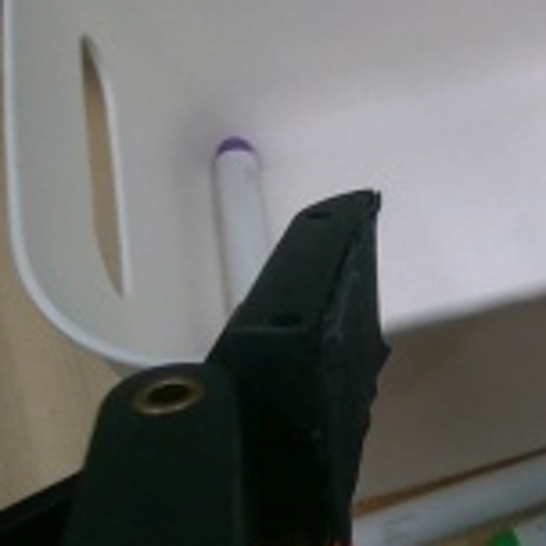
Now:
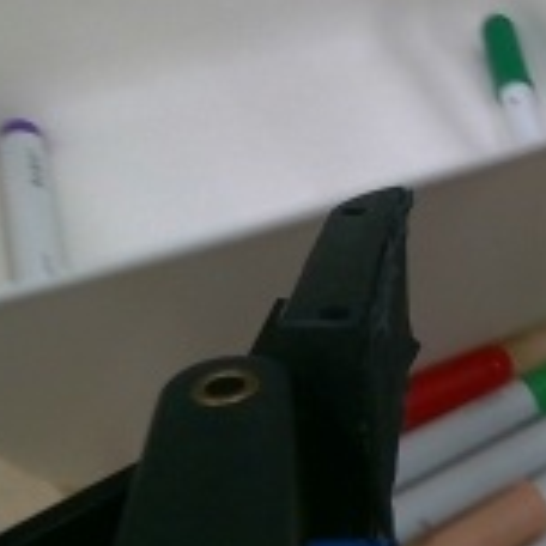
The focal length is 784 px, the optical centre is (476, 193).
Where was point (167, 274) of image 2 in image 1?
[456, 335]
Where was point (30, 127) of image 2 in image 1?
[246, 146]
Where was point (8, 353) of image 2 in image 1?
hidden
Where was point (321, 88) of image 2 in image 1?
[519, 116]
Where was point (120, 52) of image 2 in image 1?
[330, 75]
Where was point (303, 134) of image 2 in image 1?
[501, 164]
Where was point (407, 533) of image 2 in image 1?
out of view
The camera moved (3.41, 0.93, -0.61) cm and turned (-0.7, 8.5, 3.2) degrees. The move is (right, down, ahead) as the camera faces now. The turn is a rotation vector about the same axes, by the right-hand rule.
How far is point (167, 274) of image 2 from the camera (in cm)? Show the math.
Match in image 1: (456, 335)
Lens distortion: small
Corrected for the turn = (456, 335) rotated by (0.7, -8.5, -3.2) degrees = (346, 331)
Disparity in x = 346 - 167 = 179 px
Pixels from centre = 346 - 476 = -130 px
Depth = (focal length · move right - pixels from centre · move ahead) / disparity = (784 · 3.41 - (-130) · (-0.61)) / 179 = (2673.44 - 79.3) / 179 = 2594.14 / 179 = 14.5 cm
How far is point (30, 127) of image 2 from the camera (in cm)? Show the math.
Match in image 1: (246, 146)
Lens distortion: small
Corrected for the turn = (246, 146) rotated by (0.7, -8.5, -3.2) degrees = (110, 150)
Disparity in x = 110 - 30 = 80 px
Pixels from centre = 110 - 476 = -366 px
Depth = (focal length · move right - pixels from centre · move ahead) / disparity = (784 · 3.41 - (-366) · (-0.61)) / 80 = (2673.44 - 223.26) / 80 = 2450.18 / 80 = 30.6 cm
